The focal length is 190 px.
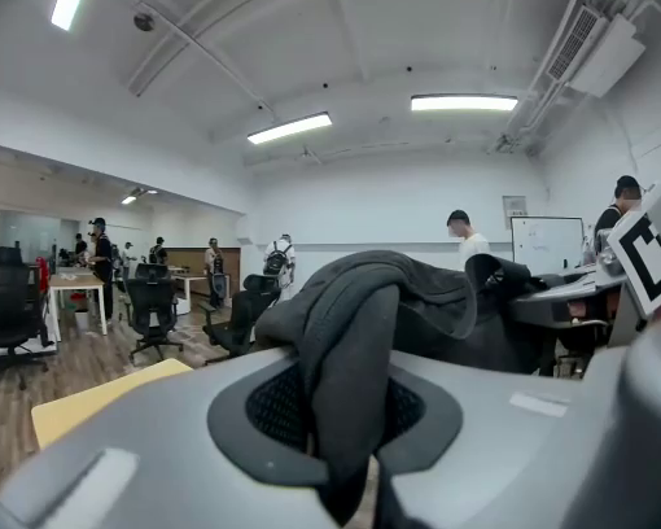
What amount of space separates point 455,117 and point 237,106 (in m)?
3.346

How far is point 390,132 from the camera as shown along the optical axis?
9.175ft

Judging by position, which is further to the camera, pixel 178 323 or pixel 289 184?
pixel 289 184

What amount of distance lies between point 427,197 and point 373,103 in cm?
173.9

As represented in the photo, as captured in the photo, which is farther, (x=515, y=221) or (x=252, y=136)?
(x=252, y=136)

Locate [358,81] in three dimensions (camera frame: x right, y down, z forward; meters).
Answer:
(0.349, -2.303, 1.869)

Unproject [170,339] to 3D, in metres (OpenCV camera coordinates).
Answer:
(-2.286, 1.108, 2.304)

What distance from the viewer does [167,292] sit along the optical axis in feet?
5.559

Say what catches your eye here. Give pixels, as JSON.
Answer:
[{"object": "bag", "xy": [440, 302]}, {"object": "table", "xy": [101, 393]}]

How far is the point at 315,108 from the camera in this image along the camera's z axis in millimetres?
2374

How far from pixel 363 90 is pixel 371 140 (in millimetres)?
1014

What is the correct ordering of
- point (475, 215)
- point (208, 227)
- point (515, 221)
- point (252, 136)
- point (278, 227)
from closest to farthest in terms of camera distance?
point (515, 221) < point (252, 136) < point (475, 215) < point (278, 227) < point (208, 227)

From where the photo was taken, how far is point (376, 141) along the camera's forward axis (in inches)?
116.16

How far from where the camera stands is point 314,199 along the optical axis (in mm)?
3677

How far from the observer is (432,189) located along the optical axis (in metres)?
2.981

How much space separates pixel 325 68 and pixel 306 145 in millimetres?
1377

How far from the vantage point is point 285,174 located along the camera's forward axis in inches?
151.92

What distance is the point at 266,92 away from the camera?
2049mm
